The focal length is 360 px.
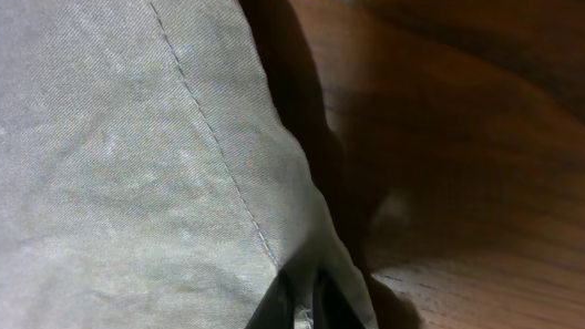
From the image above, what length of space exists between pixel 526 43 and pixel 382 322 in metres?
0.076

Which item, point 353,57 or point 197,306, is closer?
point 353,57

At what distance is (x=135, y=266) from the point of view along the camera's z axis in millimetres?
107

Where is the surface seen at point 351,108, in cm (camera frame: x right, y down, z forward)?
(1.3, -1.2, 7.8)

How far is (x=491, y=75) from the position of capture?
68mm

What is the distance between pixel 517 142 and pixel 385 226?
34 mm

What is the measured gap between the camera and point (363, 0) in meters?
0.069

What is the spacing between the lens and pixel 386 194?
83 mm

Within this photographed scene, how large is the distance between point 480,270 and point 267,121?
6.2cm

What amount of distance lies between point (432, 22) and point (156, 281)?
0.326 ft

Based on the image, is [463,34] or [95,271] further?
[95,271]

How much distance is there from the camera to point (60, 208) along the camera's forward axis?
0.104 meters

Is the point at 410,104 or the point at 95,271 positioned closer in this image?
the point at 410,104

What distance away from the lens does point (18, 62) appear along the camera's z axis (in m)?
0.088

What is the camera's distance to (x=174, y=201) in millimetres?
94

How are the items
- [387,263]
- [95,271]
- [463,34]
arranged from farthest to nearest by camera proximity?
[95,271], [387,263], [463,34]

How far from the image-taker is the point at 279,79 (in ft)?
0.261

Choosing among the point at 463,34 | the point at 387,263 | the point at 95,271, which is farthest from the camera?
the point at 95,271

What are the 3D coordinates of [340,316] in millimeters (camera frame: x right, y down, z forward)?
(10, 31, 71)

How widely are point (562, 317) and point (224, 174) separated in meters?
0.088

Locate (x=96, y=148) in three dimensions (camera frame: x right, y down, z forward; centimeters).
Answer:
(-5.0, -0.4, 9.3)

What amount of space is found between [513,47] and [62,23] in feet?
0.309

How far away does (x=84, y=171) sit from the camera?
0.097 meters
